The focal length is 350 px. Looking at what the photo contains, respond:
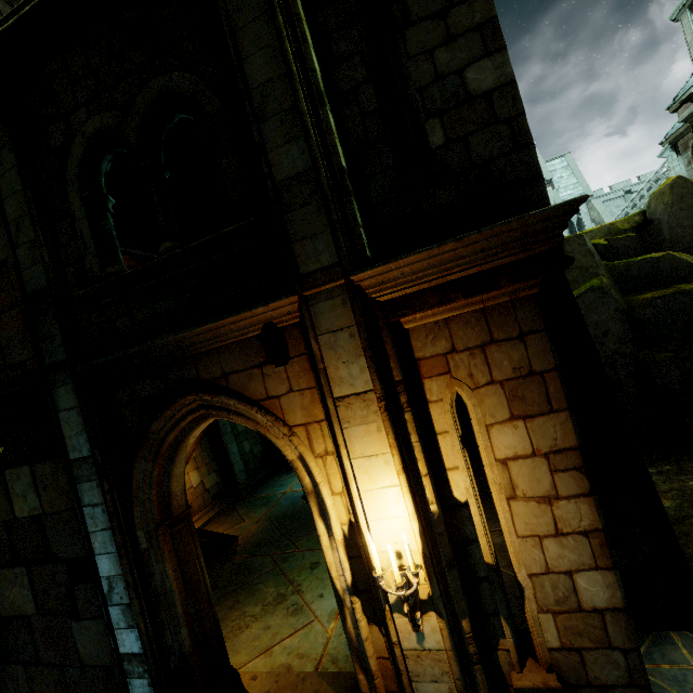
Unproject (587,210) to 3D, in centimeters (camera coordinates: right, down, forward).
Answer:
(2773, -1564, 3988)

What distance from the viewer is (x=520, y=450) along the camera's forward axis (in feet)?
11.3

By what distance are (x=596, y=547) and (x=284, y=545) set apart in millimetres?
8226

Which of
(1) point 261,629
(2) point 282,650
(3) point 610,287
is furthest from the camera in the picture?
(3) point 610,287

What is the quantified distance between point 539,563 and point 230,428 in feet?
44.2

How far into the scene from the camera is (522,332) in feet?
11.1

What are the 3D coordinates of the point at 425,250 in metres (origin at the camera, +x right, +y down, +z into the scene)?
(0.71, -0.87, 3.14)

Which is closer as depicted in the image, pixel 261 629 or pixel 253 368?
pixel 253 368

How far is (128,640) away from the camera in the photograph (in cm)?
447

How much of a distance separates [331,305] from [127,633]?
501 cm

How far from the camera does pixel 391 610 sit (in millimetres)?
3457

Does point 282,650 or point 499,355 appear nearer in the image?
point 499,355

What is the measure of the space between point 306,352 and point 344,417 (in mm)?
812

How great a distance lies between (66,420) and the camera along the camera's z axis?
4.54m

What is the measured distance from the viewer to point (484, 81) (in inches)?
129

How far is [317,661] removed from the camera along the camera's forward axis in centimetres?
555

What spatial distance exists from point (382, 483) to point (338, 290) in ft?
6.40

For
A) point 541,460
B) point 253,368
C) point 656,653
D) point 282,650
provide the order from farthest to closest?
1. point 282,650
2. point 656,653
3. point 253,368
4. point 541,460

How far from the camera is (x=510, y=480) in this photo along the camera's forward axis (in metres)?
3.49

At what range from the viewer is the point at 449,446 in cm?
363

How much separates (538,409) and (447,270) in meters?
1.62

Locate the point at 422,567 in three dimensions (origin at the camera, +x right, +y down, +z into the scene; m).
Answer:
(0.74, 2.14, 3.34)

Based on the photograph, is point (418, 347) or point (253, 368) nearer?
point (418, 347)
